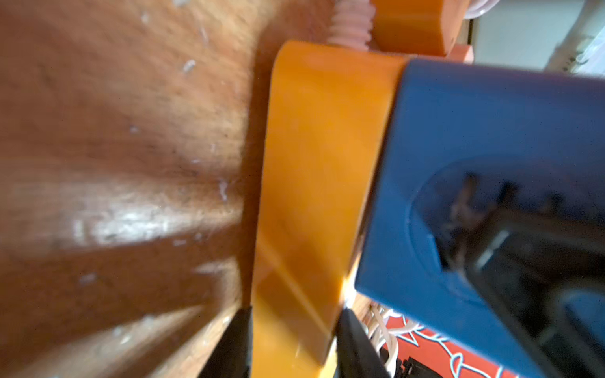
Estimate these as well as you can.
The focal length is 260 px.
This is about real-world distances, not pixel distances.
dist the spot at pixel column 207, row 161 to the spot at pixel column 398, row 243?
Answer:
5.4cm.
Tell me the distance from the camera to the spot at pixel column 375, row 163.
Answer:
6.6cm.
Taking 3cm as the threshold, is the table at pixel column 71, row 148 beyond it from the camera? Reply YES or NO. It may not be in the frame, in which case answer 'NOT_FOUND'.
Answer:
YES.
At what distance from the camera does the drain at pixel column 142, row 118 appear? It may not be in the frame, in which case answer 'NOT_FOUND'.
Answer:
NOT_FOUND
